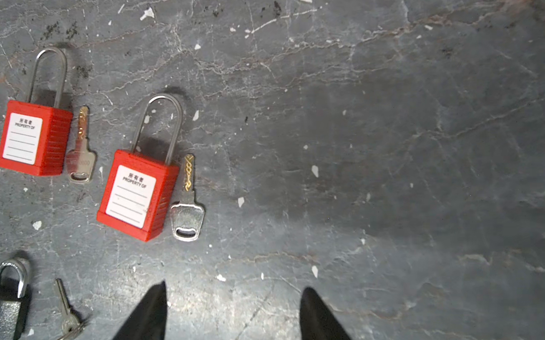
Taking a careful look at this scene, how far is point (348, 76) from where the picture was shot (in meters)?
0.179

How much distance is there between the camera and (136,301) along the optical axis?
0.190 metres

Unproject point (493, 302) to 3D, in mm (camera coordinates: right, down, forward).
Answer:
(116, 65, 179)

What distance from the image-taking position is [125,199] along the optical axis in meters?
0.168

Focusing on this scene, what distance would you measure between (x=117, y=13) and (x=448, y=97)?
22.7 cm

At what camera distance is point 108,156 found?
0.618ft

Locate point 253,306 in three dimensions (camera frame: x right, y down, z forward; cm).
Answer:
(-1.4, 7.9, 18.6)

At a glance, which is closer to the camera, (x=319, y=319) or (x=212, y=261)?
(x=319, y=319)

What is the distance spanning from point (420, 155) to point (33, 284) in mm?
276

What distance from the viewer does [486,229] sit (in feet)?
0.586

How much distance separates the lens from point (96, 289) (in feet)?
0.627

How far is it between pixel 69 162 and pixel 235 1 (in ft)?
0.529

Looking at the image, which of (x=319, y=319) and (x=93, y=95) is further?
(x=93, y=95)

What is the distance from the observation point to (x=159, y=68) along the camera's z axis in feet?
0.607

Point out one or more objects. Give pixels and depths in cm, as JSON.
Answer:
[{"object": "black padlock", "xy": [2, 313], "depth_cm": 18.3}, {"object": "red padlocks", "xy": [33, 138], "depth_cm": 17.0}]

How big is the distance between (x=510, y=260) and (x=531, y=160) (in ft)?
0.172

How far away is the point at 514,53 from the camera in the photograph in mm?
175
